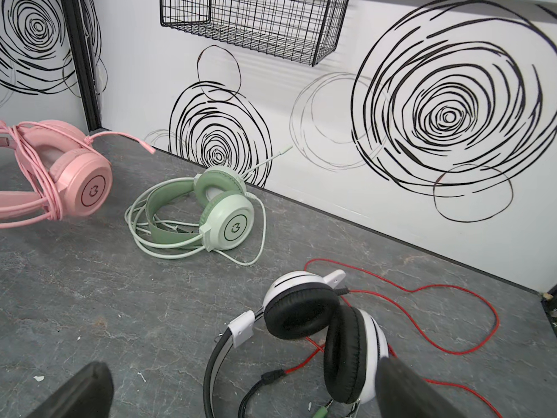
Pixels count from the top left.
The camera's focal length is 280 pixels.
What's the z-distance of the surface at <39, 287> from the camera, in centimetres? 37.8 cm
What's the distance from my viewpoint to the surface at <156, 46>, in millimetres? 681 mm
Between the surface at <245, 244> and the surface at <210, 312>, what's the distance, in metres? 0.154 m
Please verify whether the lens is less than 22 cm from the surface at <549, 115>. no
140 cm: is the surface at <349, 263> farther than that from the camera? no
